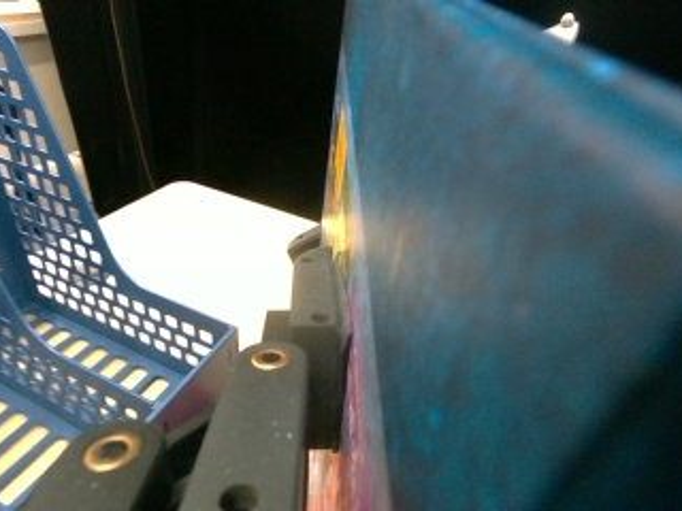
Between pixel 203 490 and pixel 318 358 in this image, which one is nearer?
pixel 203 490

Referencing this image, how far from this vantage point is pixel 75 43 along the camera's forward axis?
1.31 metres

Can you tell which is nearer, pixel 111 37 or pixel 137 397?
pixel 137 397

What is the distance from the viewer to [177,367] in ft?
1.32

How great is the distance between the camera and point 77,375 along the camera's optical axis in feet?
1.01

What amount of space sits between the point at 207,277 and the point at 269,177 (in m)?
1.09

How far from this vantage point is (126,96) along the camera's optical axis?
149.1 cm

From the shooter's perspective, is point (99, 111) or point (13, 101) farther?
point (99, 111)

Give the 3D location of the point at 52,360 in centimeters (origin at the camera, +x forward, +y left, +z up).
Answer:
(30.7, 20.1, -7.3)

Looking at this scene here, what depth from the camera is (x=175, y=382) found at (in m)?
0.40

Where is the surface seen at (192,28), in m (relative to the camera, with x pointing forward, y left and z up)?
(1.472, 0.483, 0.740)

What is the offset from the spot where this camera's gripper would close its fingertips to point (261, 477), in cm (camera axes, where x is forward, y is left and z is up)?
(-5.6, 1.2, -2.1)

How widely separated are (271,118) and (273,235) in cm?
93.0

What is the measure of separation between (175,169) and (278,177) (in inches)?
19.19

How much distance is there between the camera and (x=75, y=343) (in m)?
0.42

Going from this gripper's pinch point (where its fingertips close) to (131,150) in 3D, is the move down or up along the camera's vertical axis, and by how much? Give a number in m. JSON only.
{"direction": "up", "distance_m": 0.381}

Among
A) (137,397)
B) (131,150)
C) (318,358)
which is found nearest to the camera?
(318,358)

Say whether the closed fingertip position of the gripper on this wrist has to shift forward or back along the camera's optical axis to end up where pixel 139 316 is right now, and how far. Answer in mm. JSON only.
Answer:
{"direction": "forward", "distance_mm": 276}

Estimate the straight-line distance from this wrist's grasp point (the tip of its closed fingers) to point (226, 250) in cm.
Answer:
48.7

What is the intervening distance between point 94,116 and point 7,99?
1294mm

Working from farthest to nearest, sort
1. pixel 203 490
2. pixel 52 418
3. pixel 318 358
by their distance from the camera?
pixel 52 418 → pixel 318 358 → pixel 203 490

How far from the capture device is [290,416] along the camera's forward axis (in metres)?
0.07

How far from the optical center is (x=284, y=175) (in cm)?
152.9

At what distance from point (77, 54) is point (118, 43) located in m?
0.13

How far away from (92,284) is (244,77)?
1197 mm

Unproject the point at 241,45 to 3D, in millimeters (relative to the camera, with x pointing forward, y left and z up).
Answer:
(1387, 303, 639)

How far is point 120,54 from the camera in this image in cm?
141.7
